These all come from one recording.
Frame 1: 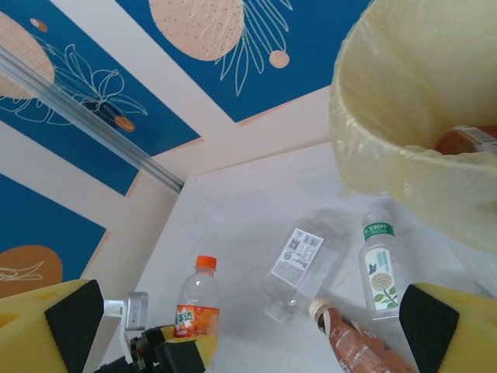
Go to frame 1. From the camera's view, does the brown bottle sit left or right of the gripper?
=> Right.
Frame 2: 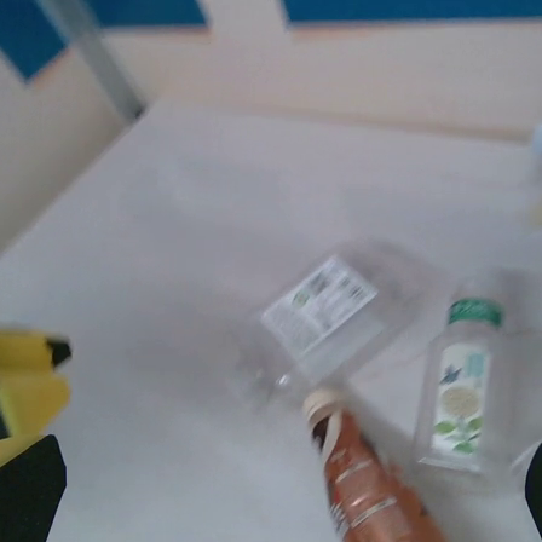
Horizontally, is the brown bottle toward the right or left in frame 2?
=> Right.
